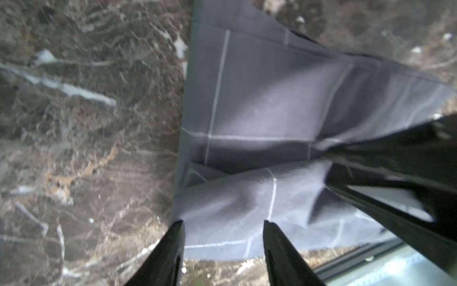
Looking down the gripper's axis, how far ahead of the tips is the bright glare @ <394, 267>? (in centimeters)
10.1
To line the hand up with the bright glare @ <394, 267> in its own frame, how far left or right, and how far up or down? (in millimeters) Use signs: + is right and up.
(+313, -243)
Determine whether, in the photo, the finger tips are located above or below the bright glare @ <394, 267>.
above
